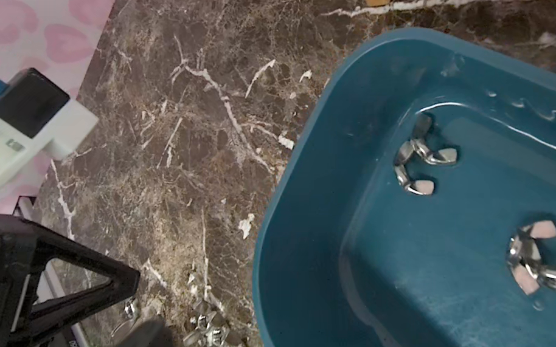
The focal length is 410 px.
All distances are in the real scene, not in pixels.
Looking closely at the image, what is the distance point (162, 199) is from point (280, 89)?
0.558ft

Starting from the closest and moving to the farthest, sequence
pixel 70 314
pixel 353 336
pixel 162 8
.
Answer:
pixel 353 336 → pixel 70 314 → pixel 162 8

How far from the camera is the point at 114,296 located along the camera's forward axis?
310 mm

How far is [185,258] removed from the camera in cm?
39.3

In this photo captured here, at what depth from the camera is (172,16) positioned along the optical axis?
48.4cm

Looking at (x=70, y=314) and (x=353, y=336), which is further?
(x=70, y=314)

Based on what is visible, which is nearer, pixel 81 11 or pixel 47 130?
pixel 47 130

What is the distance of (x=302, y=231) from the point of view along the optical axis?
0.796 feet

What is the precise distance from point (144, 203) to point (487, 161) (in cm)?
35.1

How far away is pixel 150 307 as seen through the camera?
1.379ft

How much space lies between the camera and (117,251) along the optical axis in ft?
1.57

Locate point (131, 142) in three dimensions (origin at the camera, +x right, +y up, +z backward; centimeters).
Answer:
(-15.8, 3.6, -50.1)

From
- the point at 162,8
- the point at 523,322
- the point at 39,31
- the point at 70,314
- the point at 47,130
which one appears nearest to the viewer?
the point at 523,322

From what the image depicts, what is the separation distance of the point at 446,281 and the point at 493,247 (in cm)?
3.1

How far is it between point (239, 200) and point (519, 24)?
0.796 ft

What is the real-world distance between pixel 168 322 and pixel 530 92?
0.34 meters

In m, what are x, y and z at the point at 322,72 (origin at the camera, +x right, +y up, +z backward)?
(0.035, 0.072, -0.304)

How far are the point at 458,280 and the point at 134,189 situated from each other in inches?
14.24

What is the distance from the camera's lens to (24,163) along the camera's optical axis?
26.0 cm

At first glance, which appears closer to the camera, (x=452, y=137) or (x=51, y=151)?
(x=452, y=137)

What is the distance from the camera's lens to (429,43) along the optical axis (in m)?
0.17

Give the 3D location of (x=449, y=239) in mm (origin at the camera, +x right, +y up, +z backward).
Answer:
(94, -34, -215)

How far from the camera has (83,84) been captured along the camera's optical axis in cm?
62.8
